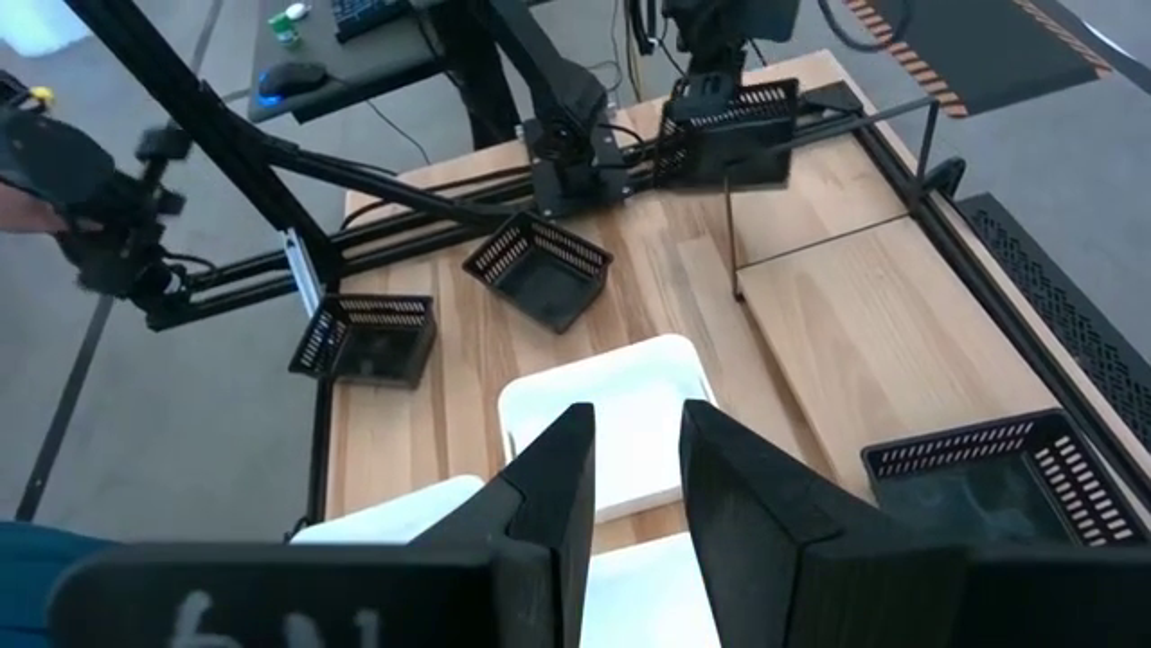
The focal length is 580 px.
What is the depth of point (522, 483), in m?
0.07
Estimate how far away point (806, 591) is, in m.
0.06
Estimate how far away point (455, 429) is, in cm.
65.4
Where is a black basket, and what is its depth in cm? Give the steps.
Pixel: (536, 263)
Endpoints: (513, 305), (564, 229)
Apparent size = √((564 − 513)² + (305 − 229)²) = 92 px
Real size ≈ 11.5 cm
Depth = focal length × real size / apparent size = 580 × 11.5 / 92 = 72.5 cm
